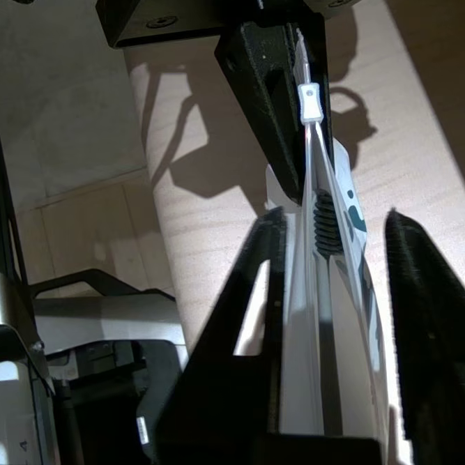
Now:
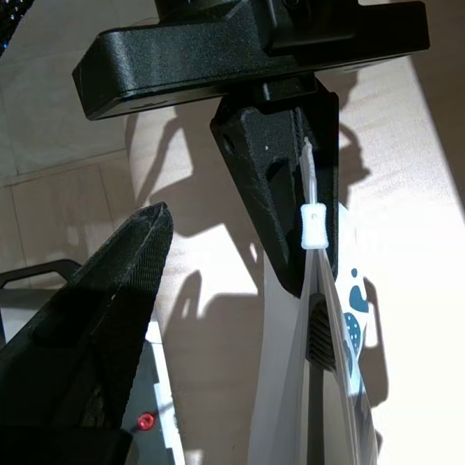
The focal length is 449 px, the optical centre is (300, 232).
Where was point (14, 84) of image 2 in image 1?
[43, 113]
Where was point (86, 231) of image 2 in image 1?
[112, 246]
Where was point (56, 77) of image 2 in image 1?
[80, 104]
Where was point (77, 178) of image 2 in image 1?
[102, 197]
